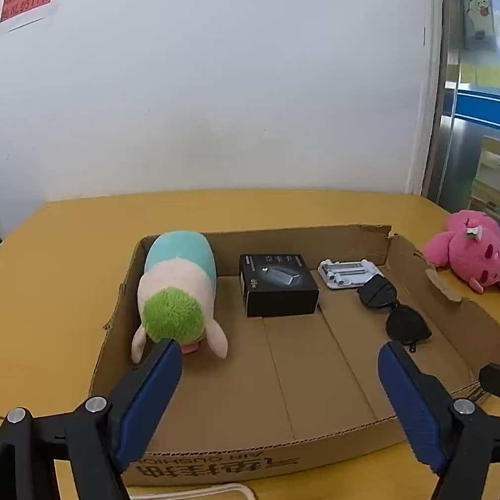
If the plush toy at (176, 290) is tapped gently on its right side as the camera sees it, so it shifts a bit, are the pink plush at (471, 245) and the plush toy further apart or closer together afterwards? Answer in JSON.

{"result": "further apart"}

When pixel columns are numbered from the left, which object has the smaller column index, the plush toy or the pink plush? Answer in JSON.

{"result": "the plush toy"}

